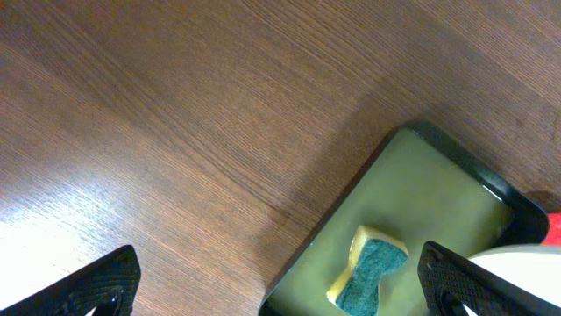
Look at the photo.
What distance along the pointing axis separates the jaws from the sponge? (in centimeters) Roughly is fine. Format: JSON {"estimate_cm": 15}
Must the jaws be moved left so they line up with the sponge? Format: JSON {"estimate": false}
